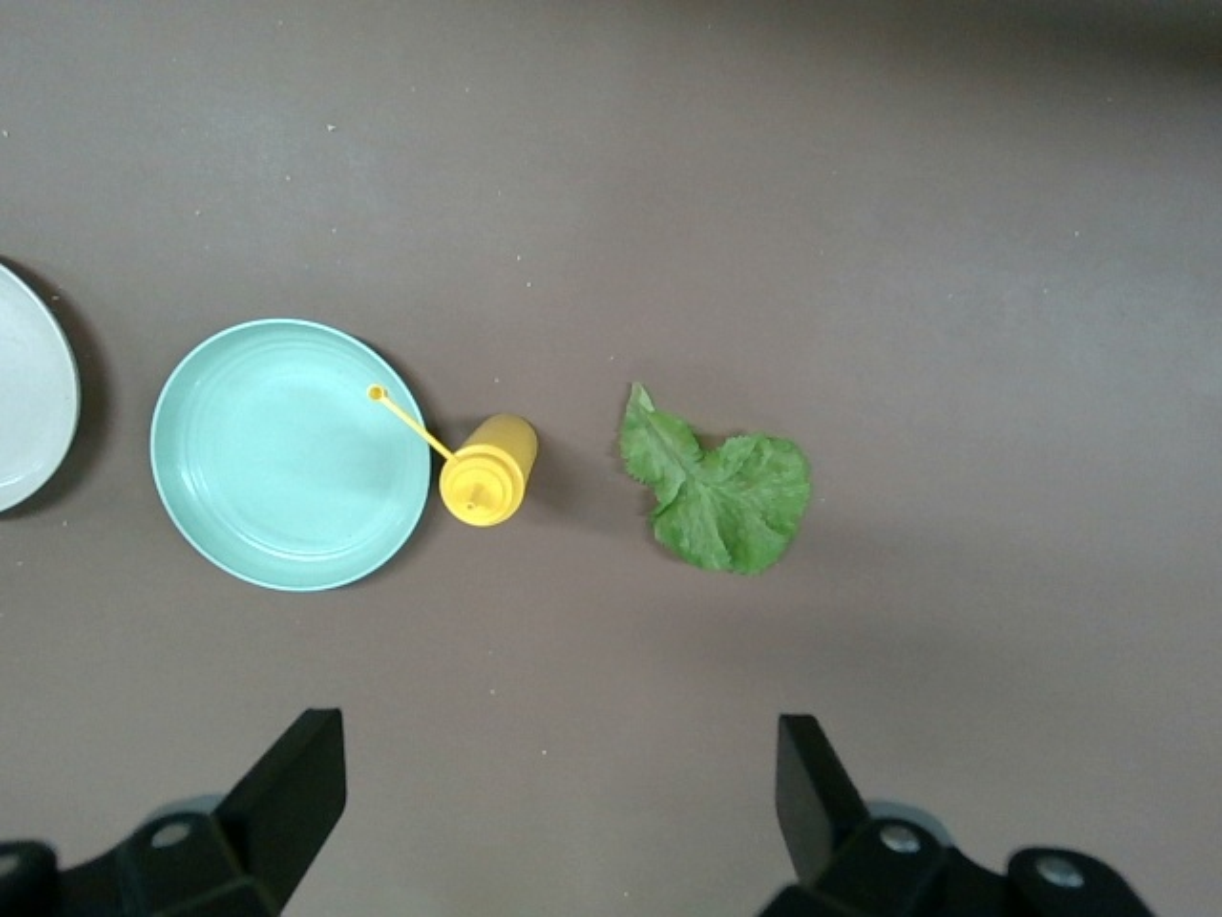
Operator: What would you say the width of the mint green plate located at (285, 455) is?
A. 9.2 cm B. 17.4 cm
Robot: B
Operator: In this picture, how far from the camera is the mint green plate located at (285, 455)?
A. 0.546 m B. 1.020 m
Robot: A
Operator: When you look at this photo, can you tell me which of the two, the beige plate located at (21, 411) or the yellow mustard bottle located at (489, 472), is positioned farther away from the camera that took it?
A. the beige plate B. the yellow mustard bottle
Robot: A
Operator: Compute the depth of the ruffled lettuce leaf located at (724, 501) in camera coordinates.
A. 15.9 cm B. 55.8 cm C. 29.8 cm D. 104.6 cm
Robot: B
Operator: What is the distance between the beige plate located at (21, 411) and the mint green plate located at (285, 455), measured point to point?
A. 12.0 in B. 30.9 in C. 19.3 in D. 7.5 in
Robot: D
